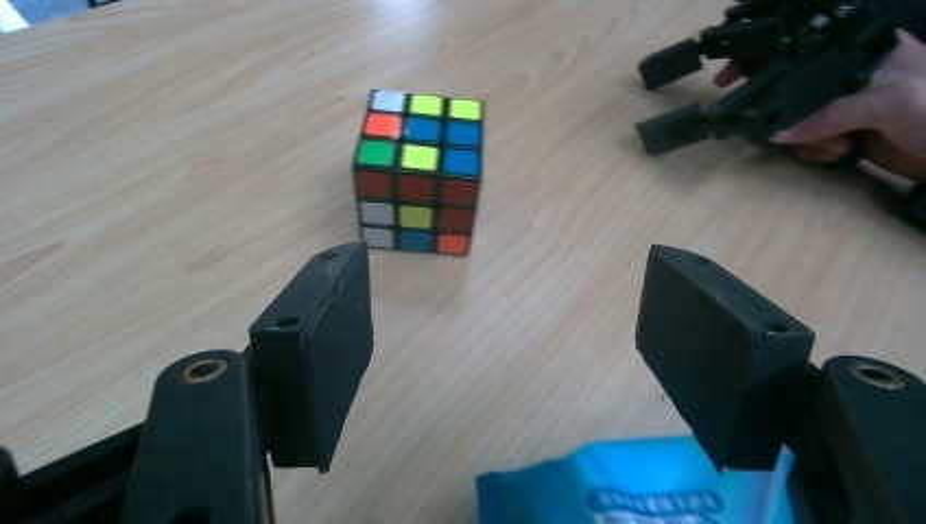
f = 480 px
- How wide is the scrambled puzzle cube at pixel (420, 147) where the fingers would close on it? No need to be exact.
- around 54 mm
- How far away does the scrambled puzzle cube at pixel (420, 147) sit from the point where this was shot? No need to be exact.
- around 210 mm
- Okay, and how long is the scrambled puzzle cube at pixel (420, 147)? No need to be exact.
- around 77 mm
